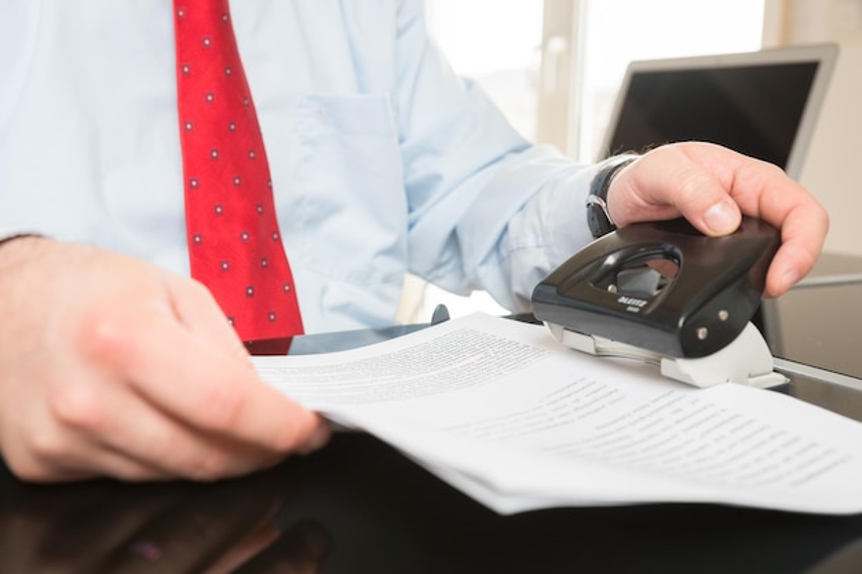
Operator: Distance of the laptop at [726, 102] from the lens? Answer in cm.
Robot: Looks like 110.9 cm.
